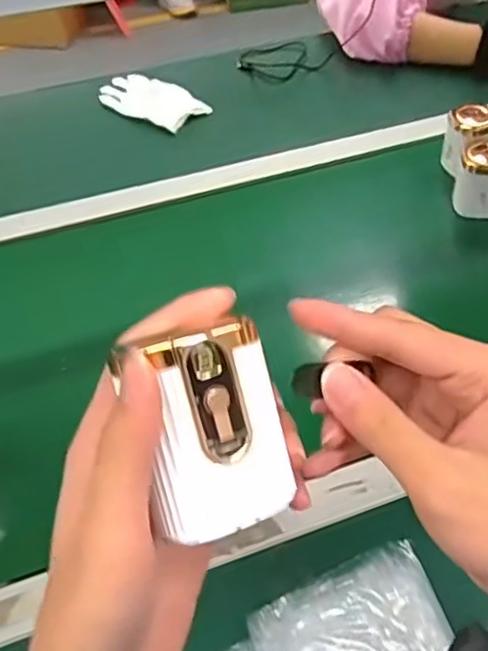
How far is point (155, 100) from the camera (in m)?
0.905
